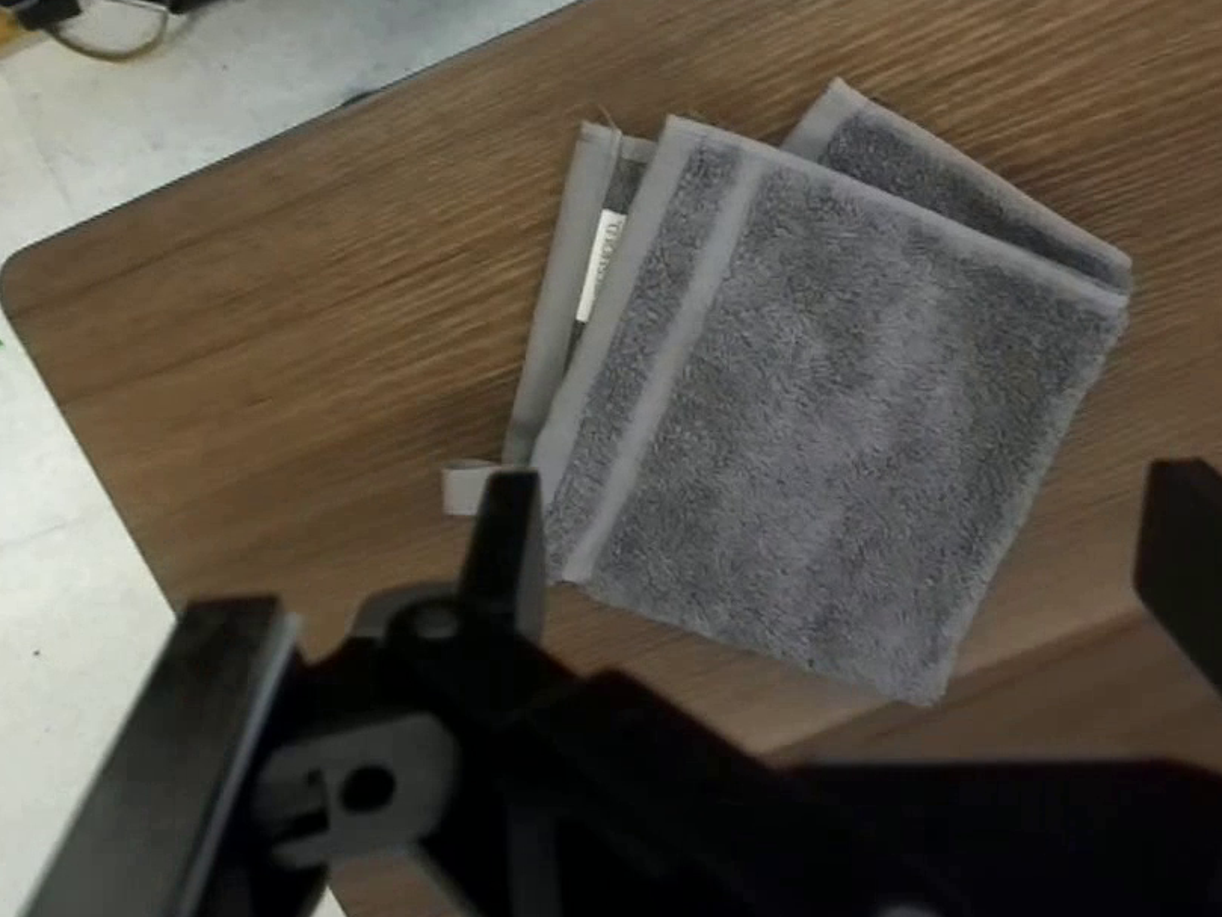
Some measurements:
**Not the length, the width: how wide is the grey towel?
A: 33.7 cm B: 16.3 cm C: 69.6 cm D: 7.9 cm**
B

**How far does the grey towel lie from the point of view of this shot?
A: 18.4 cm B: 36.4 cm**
B

